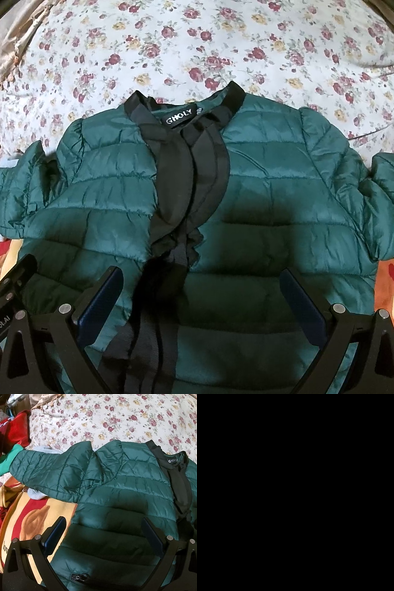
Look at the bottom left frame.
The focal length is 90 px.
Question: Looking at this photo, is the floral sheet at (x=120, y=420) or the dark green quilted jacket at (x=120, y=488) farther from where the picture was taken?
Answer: The floral sheet, I'd say.

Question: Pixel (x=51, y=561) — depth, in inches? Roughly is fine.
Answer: Around 4 in.

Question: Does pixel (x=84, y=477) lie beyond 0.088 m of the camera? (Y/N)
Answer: Y.

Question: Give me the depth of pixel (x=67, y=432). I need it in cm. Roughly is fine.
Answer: I'd say 33 cm.

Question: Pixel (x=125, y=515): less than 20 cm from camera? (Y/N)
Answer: Y.

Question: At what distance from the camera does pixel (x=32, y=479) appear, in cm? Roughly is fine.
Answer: Somewhere near 24 cm.

